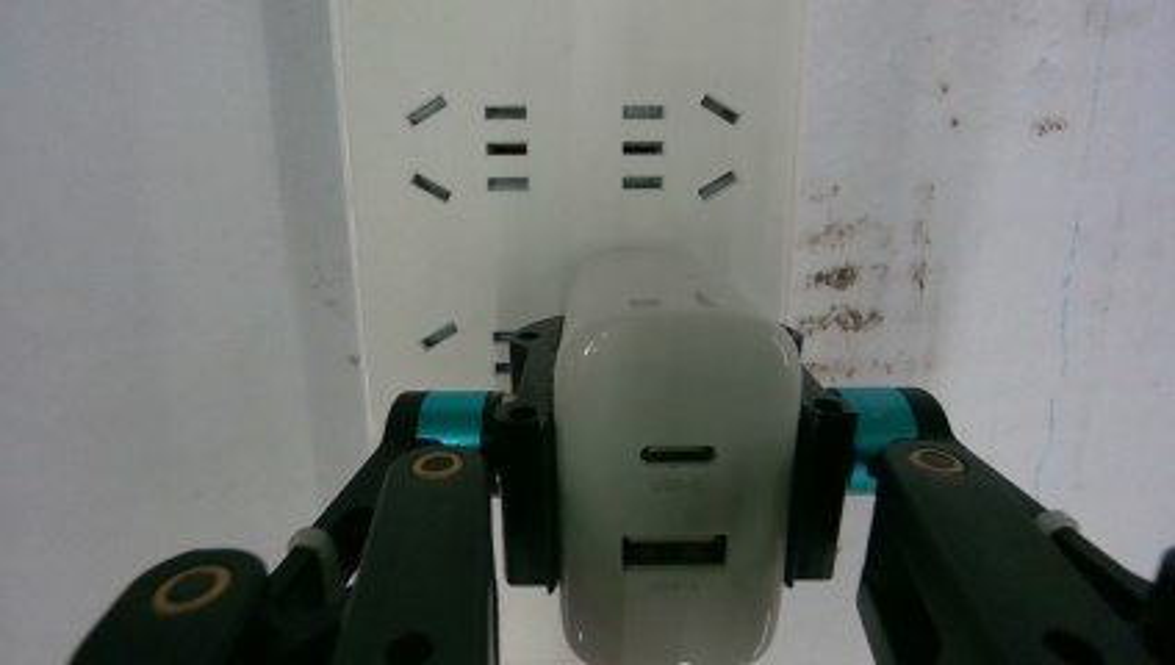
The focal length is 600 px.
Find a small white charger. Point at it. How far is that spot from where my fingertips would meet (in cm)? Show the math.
Where the fingertips would meet: at (634, 367), depth: about 11.2 cm
Small white charger: at (680, 364), depth: about 7.0 cm
Ahead = object depth - fingertip depth = 7.0 - 11.2 = -4.2 cm
Right of the fingertips: about 0.2 cm
Down from the fingertips: about -0.3 cm
Straight-line distance = sqrt(ahead^2 + right^2 + down^2) = sqrt((-4.2)^2 + 0.2^2 + (-0.3)^2) = 4.2 cm
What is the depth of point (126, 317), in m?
0.143
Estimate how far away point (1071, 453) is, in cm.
15.9
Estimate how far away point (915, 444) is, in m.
0.074
